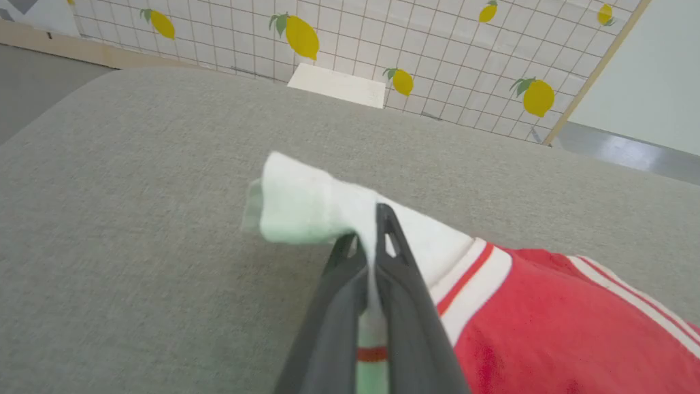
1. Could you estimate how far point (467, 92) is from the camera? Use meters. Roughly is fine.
0.82
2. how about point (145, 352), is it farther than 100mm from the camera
Yes.
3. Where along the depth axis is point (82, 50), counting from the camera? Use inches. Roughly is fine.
35
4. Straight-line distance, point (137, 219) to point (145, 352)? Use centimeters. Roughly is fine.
8
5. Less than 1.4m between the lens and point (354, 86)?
Yes.
